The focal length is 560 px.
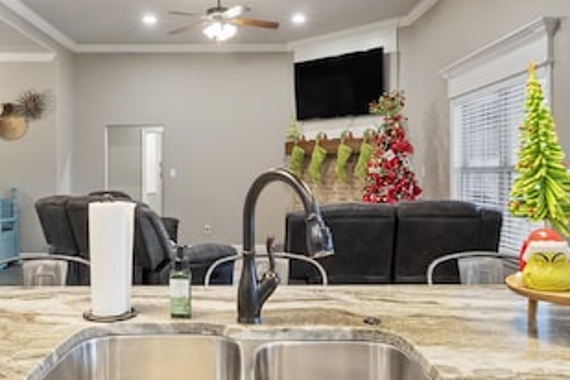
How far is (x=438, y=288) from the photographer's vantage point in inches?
70.4

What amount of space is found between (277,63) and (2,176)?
3.95 m

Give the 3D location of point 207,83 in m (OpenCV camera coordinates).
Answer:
(-1.11, -1.50, 7.82)

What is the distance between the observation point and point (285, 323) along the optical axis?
1.35 meters

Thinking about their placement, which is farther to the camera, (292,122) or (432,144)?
(292,122)

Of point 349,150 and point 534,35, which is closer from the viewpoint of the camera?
point 534,35

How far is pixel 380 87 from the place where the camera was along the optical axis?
22.0ft

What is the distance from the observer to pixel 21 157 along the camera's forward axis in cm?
689

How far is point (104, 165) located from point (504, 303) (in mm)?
6905

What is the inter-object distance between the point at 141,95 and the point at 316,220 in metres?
7.00

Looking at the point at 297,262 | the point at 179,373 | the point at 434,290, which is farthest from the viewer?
the point at 297,262

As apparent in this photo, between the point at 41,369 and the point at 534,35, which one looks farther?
the point at 534,35

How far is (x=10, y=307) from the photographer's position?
1.47m

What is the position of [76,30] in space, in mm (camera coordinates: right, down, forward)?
(-2600, -1983, 6740)

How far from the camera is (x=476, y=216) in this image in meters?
3.58

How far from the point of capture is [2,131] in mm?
6858

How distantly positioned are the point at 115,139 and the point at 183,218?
148 centimetres

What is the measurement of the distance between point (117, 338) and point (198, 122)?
671 cm

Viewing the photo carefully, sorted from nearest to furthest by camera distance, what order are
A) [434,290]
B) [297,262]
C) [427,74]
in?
[434,290] < [297,262] < [427,74]

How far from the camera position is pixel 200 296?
1609mm

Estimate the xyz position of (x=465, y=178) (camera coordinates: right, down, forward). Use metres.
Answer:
(1.64, -0.12, 5.28)

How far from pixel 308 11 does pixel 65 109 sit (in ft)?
11.5

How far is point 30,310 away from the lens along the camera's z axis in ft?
4.69
